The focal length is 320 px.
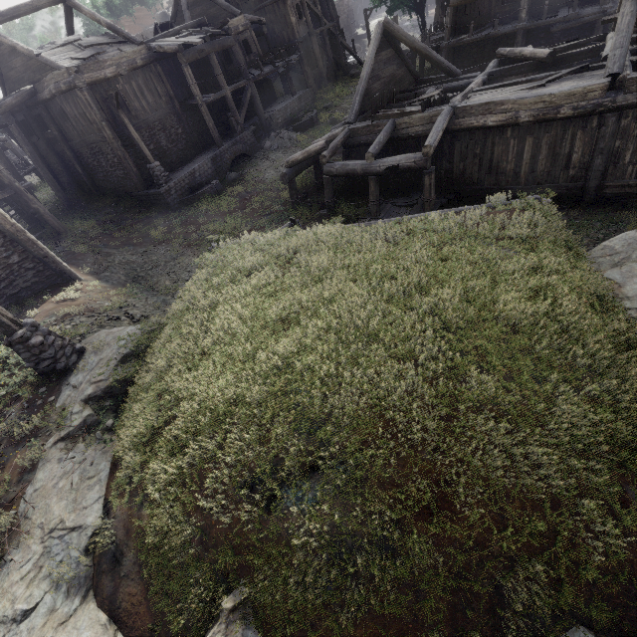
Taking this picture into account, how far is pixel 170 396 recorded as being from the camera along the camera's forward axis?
5.43 m

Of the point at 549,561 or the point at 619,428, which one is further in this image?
the point at 619,428

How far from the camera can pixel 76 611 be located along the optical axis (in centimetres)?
421

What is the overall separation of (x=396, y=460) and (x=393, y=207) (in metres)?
12.3

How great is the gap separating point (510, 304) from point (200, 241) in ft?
47.7

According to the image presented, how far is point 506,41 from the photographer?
23062mm

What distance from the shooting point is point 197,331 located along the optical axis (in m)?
5.95

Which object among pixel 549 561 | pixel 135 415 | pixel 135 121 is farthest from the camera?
pixel 135 121

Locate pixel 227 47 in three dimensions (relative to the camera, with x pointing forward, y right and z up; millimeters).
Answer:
(20016, -5723, 17045)

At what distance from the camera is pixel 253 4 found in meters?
26.3

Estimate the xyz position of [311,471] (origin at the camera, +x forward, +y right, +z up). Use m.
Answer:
(4.03, -0.09, -1.93)

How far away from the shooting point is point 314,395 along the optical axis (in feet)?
14.3

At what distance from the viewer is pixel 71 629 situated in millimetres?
4055

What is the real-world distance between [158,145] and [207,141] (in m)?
3.81

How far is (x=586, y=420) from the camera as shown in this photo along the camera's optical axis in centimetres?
364

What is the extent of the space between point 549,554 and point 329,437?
251 centimetres

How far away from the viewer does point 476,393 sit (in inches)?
157

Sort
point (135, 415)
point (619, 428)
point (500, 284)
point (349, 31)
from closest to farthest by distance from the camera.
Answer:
point (619, 428)
point (500, 284)
point (135, 415)
point (349, 31)

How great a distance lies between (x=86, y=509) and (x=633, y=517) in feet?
23.6

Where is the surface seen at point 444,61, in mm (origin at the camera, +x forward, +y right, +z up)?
(15953, 6306, 12887)

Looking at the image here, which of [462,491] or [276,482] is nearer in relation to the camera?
[462,491]

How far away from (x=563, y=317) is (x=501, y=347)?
0.97 m

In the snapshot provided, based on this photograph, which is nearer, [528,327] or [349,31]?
[528,327]
